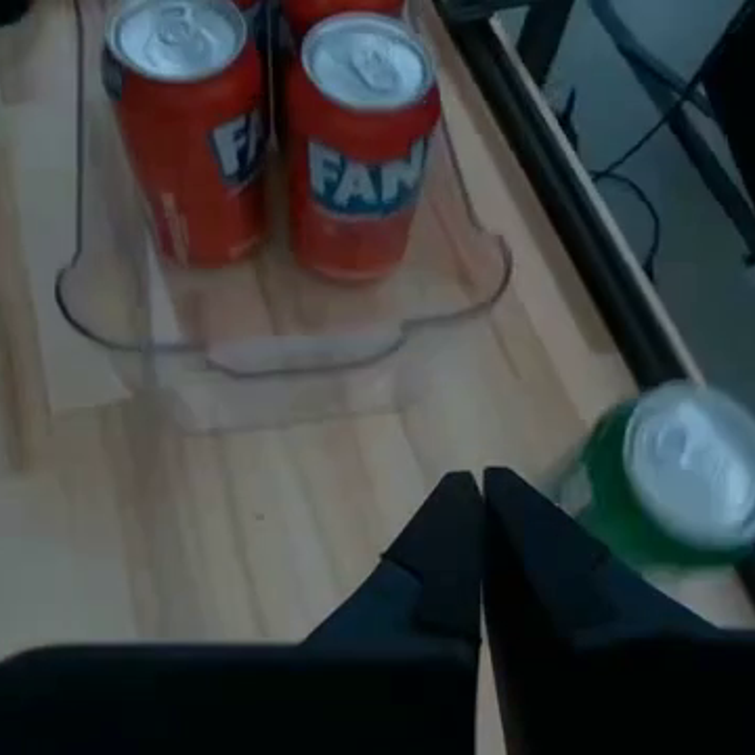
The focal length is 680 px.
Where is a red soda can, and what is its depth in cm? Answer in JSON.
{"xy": [183, 72], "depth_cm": 25.4}
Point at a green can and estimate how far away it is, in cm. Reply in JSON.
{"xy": [667, 483], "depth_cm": 21.5}
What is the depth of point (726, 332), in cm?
146.9
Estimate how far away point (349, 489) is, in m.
0.326
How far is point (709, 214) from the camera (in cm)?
161.6
